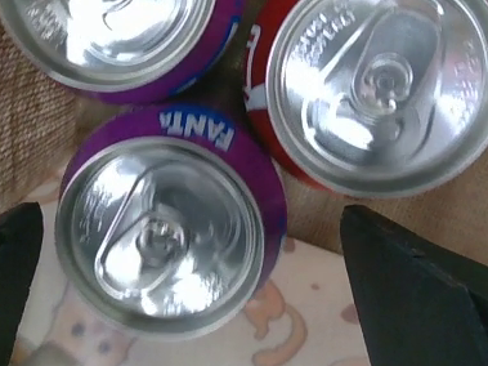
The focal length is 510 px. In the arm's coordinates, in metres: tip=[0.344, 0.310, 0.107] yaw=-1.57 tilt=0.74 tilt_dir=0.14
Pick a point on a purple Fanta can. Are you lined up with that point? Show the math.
Purple Fanta can: pixel (171, 217)
Spot straight below the gripper: (192, 211)
Gap right in the image ≈ -0.002 m
Gap up in the image ≈ 0.006 m
Image right, in the arm's axes = (cos(yaw), sin(yaw)) = (cos(-1.57), sin(-1.57)) = (0.001, -1.000)
Image up, in the arm's axes = (-sin(yaw), cos(yaw)) = (1.000, 0.001)
Move = gap right × image right + gap up × image up = -0.002 × (0.001, -1.000) + 0.006 × (1.000, 0.001) = (0.006, 0.002) m
Goal = tip + move = (0.344, 0.310) + (0.006, 0.002) = (0.350, 0.312) m
Length of the move = √(0.006² + 0.002²) = 0.006 m
Lined up (within 0.02 m)? 0.006 < 0.02, so yes
